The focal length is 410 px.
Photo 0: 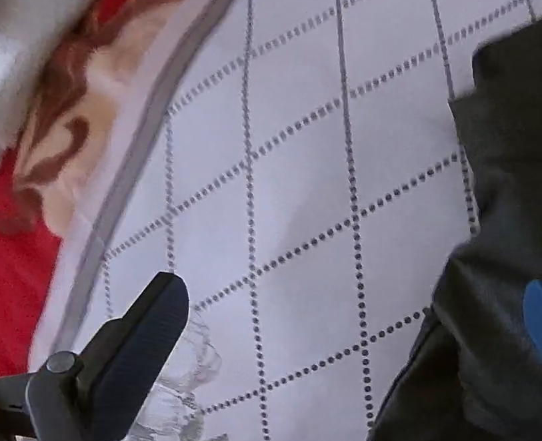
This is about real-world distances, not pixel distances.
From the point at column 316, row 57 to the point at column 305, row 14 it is 3.1 centimeters.
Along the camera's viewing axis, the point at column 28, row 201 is 29.1 centimeters out.
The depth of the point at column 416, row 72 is 17.7 centimeters.
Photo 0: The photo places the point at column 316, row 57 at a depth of 20.3 centimeters.
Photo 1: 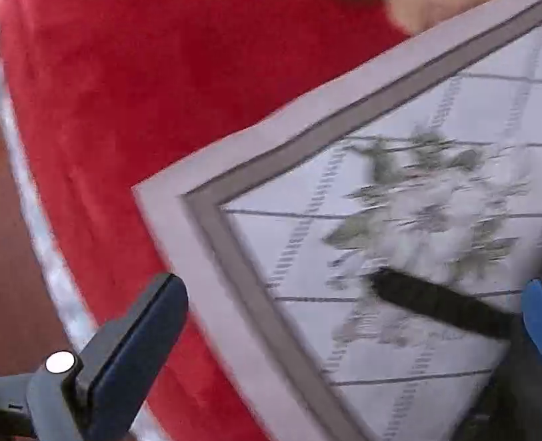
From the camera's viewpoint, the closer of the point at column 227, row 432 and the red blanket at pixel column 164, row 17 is the point at column 227, row 432.
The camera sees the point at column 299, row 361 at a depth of 26.0 centimeters.
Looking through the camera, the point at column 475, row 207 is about 25.1 centimeters away.
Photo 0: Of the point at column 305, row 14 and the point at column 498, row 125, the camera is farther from the point at column 305, row 14.
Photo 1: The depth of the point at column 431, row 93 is 26.4 centimeters.
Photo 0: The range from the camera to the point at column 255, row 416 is 19.2 centimeters.
